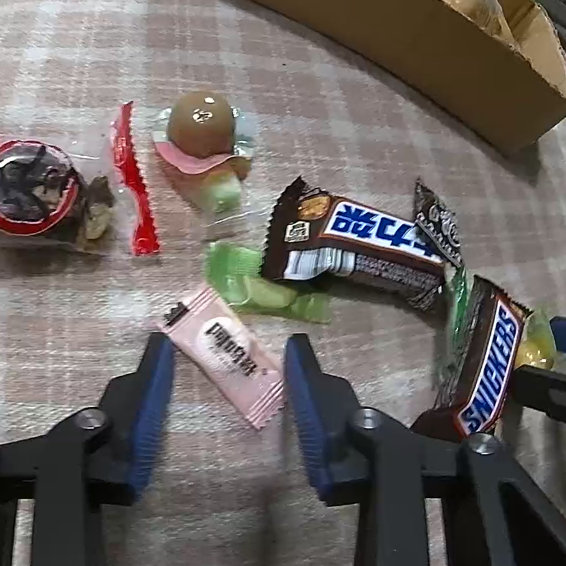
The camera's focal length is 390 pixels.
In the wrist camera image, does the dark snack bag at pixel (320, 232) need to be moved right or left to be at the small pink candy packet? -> Left.
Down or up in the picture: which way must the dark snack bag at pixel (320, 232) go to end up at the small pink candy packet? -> Down.
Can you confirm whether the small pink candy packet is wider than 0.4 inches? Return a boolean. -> True
